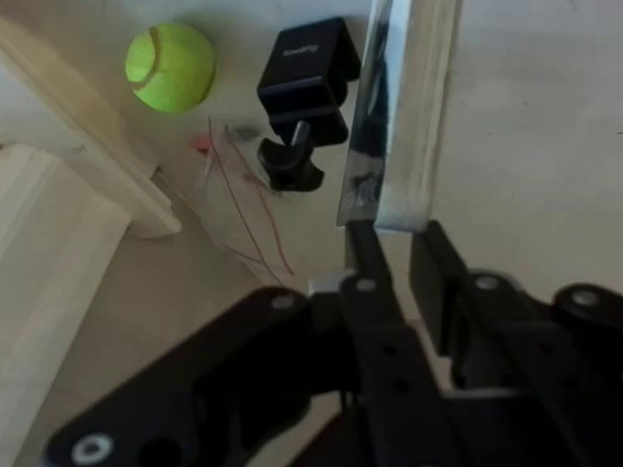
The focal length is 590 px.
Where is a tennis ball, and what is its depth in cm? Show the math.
Location: (170, 67)
Edges: (146, 29), (197, 105)
Size in the image = √((197 - 146)² + (105 - 29)²) = 92 px
True size ≈ 6.3 cm
Depth = focal length · true size / size in the image = 590 · 6.3 / 92 = 40.4 cm
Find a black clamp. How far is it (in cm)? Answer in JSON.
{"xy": [307, 83], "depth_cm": 36.7}
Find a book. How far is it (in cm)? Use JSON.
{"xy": [416, 67], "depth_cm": 14.9}
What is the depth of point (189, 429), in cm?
8.8
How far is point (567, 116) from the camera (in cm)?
42.7
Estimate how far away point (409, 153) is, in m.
0.154
